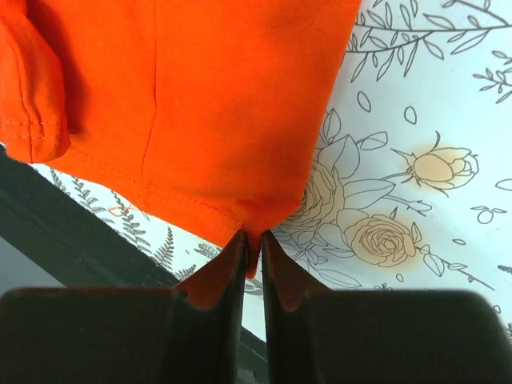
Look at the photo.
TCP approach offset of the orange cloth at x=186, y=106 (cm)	3
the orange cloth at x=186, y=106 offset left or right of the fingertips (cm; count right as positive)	-3
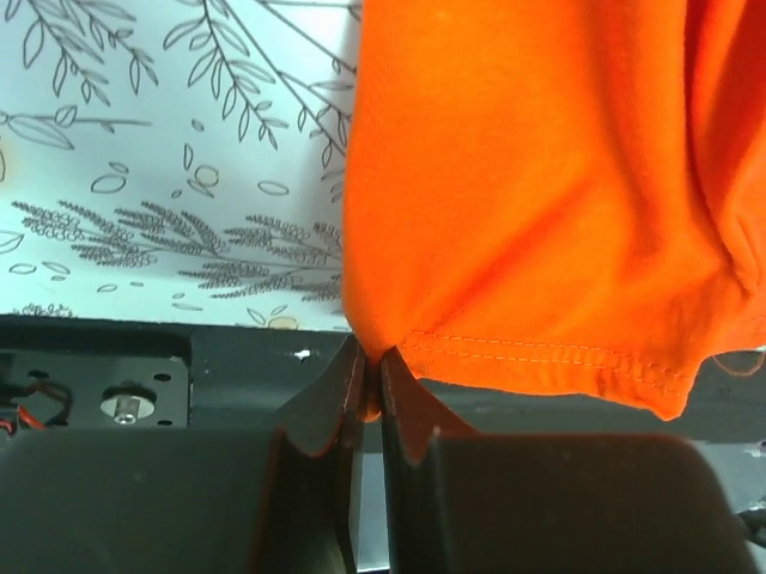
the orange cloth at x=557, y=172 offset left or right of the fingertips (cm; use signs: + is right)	+5
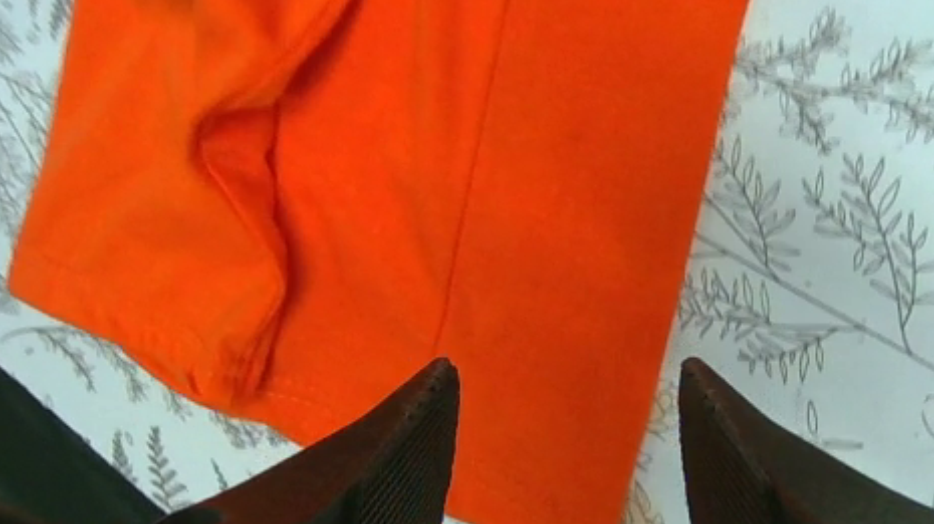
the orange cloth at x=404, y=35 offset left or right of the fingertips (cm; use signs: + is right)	-5
